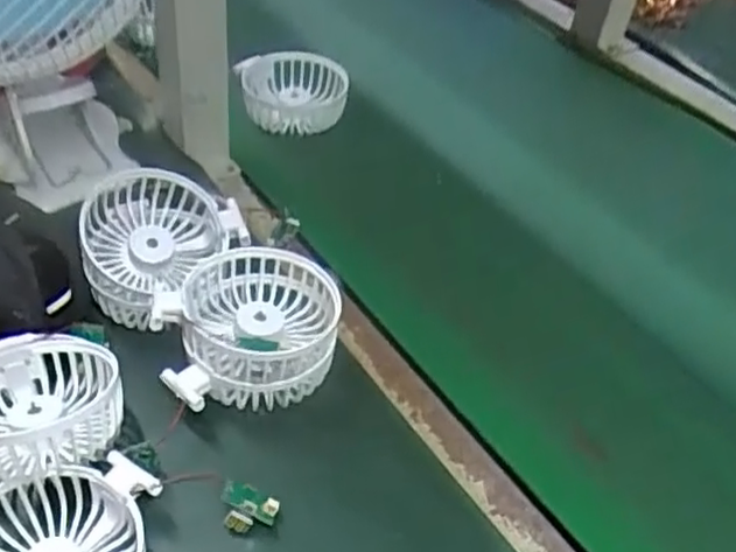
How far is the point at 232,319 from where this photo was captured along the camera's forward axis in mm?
454

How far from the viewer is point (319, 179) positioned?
0.72 metres

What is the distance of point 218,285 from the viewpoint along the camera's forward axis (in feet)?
1.55

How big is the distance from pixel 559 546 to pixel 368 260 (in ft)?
1.05

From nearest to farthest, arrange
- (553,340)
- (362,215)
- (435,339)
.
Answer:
(553,340) < (435,339) < (362,215)

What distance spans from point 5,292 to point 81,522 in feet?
0.47

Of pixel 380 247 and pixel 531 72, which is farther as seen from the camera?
pixel 531 72

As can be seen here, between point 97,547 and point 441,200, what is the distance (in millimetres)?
381

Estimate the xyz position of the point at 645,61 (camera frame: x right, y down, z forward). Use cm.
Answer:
(25.8, -19.9, 78.5)

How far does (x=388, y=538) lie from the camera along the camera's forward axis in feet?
1.29

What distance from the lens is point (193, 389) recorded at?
1.365 feet

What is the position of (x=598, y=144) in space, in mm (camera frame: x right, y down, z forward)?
(227, -129, 818)

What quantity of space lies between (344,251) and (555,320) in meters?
0.20

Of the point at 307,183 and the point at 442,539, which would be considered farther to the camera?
the point at 307,183

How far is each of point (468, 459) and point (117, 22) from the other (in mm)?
336

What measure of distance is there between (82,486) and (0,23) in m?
0.26

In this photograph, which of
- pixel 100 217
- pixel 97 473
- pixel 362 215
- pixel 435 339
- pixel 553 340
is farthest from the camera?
pixel 362 215

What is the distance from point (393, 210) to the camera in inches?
26.22

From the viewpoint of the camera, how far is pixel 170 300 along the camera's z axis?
0.43m

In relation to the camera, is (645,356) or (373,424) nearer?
(373,424)

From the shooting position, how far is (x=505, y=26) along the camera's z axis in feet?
2.79

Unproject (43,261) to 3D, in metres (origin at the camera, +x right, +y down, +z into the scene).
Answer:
(-0.198, -0.009, 0.464)

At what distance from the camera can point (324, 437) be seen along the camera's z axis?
0.44m
